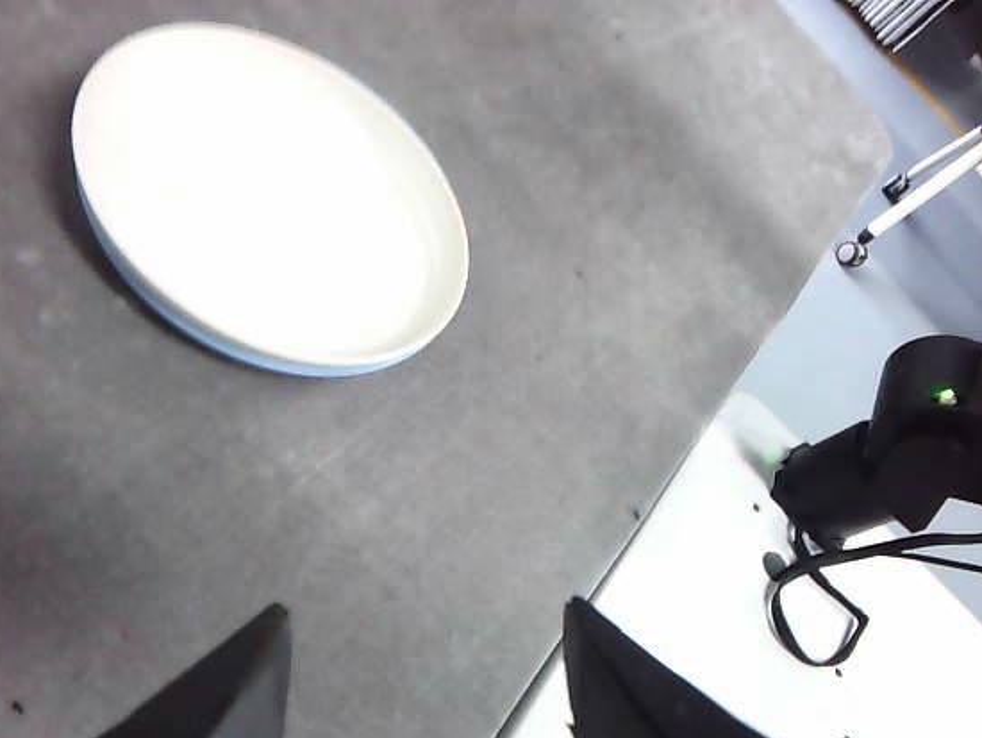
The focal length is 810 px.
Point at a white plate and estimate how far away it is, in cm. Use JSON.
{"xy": [270, 195], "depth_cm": 43.1}
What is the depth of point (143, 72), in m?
0.406
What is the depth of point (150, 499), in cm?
34.2
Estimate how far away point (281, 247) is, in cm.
42.0
